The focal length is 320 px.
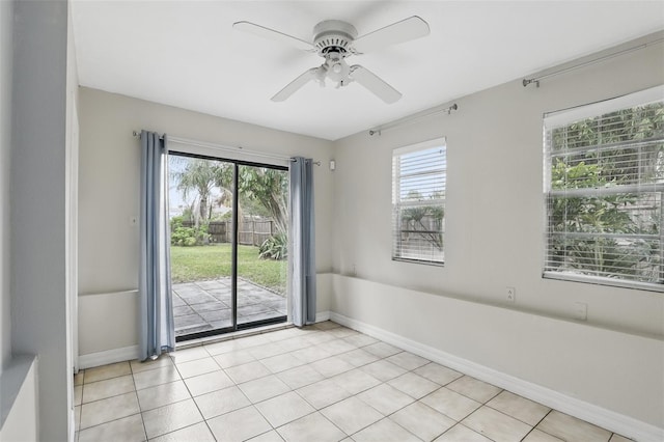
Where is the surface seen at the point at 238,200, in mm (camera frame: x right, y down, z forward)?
(-1172, -253, 4051)

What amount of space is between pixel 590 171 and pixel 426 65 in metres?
1.48

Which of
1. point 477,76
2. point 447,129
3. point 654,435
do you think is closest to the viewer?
point 654,435

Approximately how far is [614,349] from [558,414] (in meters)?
0.63

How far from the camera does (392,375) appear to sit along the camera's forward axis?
2980 millimetres

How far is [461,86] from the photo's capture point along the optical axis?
2959mm

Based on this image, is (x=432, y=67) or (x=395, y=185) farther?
(x=395, y=185)

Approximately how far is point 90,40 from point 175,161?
1480 mm

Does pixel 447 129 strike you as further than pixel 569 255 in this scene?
Yes

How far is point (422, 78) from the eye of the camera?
281 cm

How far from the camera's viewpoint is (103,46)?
91.7 inches

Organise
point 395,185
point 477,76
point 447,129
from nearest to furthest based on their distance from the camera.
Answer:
point 477,76, point 447,129, point 395,185

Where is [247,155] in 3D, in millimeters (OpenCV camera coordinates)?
(-1057, -823, 4055)

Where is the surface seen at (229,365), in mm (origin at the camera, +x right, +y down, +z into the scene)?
(-987, 1397, 3133)

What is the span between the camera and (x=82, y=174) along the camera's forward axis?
3021 mm

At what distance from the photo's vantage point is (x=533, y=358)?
8.42ft

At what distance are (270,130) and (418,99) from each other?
1939mm

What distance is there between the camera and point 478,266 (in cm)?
304

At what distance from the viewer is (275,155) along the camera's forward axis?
423 cm

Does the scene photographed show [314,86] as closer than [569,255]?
No

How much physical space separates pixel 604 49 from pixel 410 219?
216cm

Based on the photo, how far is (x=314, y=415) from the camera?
2.34 meters

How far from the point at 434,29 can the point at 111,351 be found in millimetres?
3890
